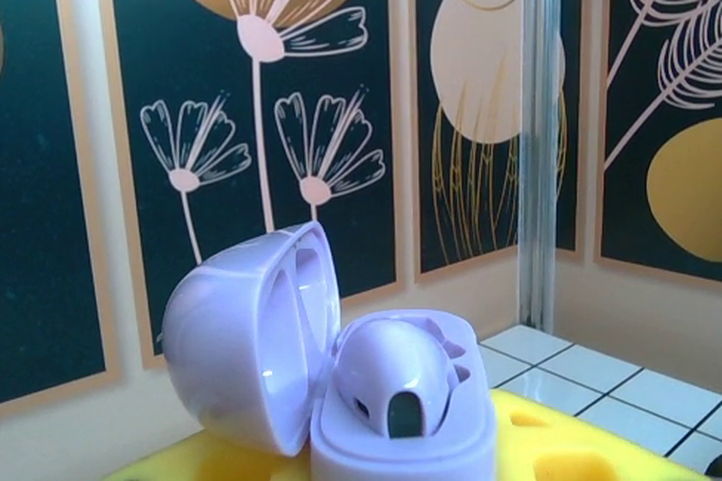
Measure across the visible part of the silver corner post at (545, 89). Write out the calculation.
True span ≈ 5.3 cm
Opposite edges: (523, 89), (560, 90)
Apparent span = √((560 - 523)² + (90 - 89)²) = 37 px
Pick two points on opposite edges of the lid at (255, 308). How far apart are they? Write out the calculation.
True span ≈ 2.7 cm
Opposite edges: (221, 435), (276, 232)
Apparent span = √((276 - 221)² + (435 - 232)²) = 210 px
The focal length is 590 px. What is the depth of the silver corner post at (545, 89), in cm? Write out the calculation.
Depth = focal length × true span / apparent span = 590 × 5.3 / 37 = 84.5 cm
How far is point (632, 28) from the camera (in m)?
0.77
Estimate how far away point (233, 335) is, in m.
0.07
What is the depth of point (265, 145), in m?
0.61
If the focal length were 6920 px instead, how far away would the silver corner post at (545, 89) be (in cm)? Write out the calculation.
Depth = focal length × true span / apparent span = 6920 × 5.3 / 37 = 991.2 cm
